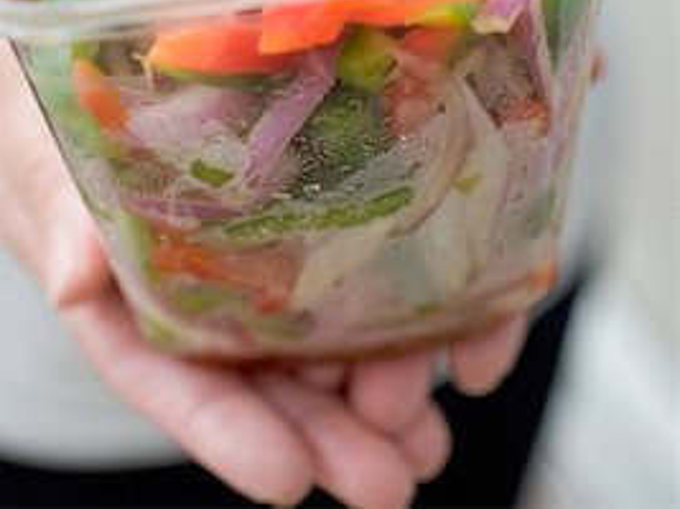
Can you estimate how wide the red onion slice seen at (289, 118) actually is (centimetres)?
Looks like 0.8 centimetres.
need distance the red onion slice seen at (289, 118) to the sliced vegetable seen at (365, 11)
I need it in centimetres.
Best guess: 3.7 centimetres.
